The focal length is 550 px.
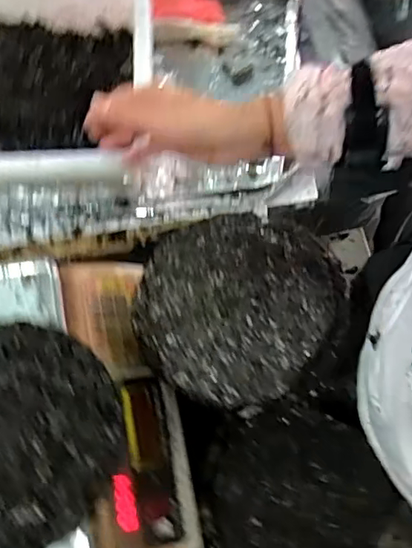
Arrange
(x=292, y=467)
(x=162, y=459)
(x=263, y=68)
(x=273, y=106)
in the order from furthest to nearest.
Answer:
1. (x=263, y=68)
2. (x=292, y=467)
3. (x=162, y=459)
4. (x=273, y=106)

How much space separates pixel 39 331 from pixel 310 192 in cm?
37.7

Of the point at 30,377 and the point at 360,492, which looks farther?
the point at 360,492

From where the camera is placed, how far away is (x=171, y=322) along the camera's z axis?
1.922ft

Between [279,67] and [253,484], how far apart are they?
550 millimetres

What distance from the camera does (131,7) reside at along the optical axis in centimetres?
72.7

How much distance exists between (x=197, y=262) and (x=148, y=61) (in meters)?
0.35

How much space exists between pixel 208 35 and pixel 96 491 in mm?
611

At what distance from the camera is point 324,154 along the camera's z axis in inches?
18.84

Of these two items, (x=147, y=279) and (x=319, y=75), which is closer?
(x=319, y=75)

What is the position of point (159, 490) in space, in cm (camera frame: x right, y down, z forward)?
(-5.0, 23.3, 57.6)

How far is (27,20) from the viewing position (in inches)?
29.53

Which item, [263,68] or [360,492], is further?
[263,68]

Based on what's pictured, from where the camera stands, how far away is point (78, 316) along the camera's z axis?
592mm

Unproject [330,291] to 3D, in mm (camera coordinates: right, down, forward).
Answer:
(130, 19, 566)

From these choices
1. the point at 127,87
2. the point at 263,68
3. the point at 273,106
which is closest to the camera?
the point at 273,106

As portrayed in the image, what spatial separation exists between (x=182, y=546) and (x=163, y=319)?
24.4 centimetres

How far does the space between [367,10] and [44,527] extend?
79.9cm

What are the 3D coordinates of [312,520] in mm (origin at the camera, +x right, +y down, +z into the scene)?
(128, 295, 629)

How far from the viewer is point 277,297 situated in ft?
1.90

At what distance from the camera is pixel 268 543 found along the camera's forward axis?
627 millimetres

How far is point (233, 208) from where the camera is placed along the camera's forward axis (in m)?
0.70

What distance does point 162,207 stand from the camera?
0.70 m
